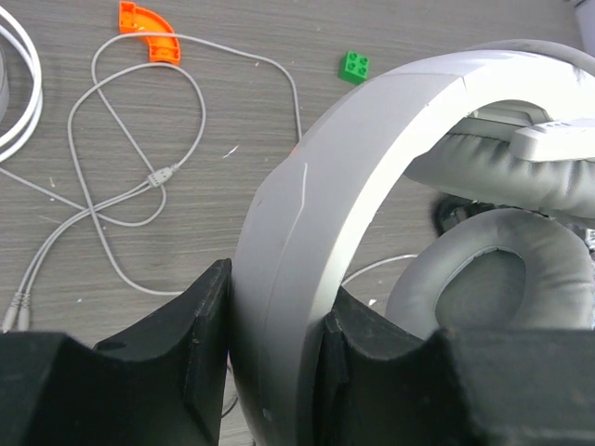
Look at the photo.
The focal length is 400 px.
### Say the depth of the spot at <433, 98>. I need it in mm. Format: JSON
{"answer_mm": 98}

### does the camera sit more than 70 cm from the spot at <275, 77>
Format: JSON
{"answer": false}

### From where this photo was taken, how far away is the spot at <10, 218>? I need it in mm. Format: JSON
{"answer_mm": 359}

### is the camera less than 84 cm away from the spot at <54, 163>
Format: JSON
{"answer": true}

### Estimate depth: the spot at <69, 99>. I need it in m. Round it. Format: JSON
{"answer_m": 0.40}

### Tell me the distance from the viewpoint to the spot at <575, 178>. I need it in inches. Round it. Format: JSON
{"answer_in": 5}

